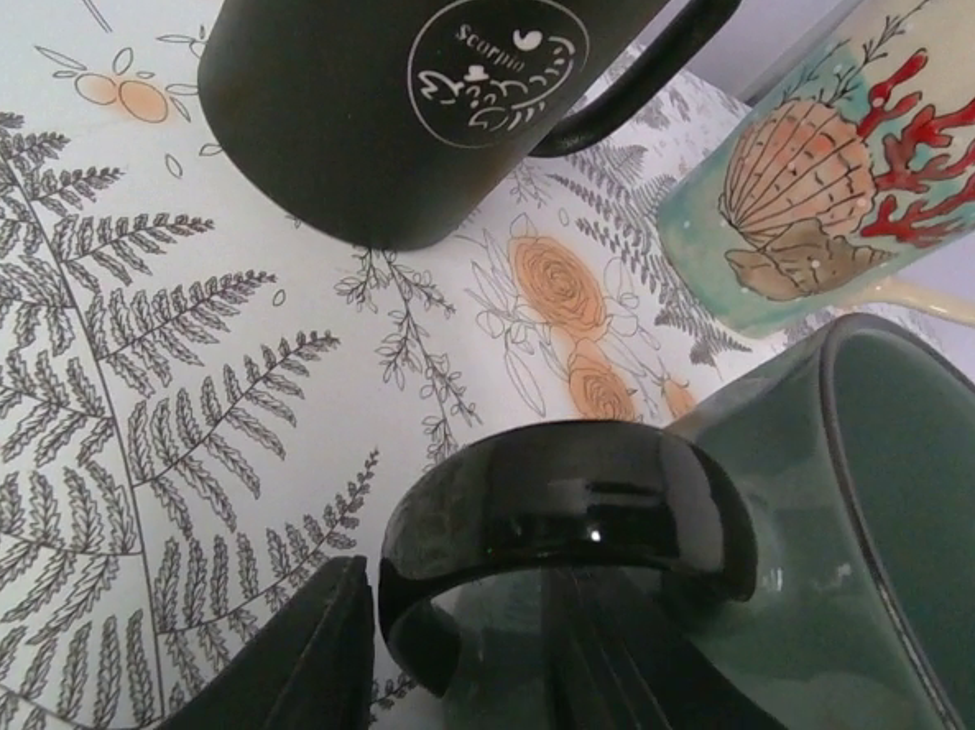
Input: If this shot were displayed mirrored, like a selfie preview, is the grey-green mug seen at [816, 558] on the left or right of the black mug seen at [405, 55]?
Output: left
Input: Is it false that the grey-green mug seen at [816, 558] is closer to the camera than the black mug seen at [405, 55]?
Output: no
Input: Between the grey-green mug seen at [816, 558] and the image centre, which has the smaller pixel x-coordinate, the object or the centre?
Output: the centre
